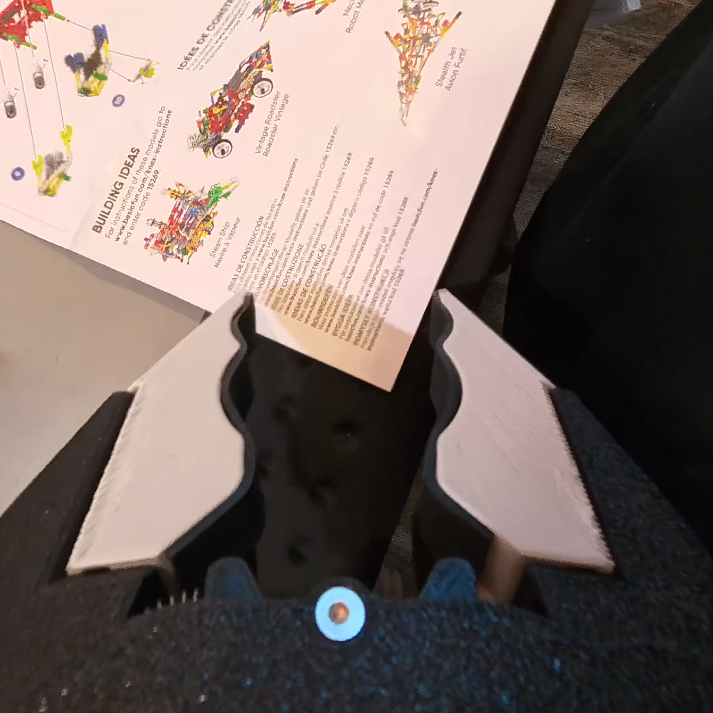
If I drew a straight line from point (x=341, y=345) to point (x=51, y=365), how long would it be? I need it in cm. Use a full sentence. The real-world distance between point (x=341, y=345) and point (x=51, y=365) is approximately 13.5 cm.
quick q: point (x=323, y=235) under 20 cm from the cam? yes
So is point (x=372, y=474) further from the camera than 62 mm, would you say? yes
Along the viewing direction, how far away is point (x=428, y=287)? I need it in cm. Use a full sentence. From the lens, point (x=428, y=287) is about 15.7 cm away.
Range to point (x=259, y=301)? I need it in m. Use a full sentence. Seen from the camera, point (x=259, y=301) lies at a depth of 0.166 m.
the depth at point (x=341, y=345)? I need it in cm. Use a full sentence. In this image, the depth of point (x=341, y=345) is roughly 15.8 cm.
